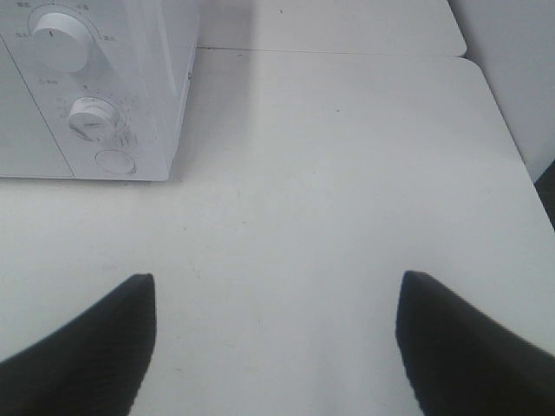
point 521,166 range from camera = 50.2 cm
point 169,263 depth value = 40.6 cm
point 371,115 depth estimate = 54.0 cm
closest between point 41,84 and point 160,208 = point 41,84
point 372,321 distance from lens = 38.1 cm
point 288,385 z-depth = 34.6 cm
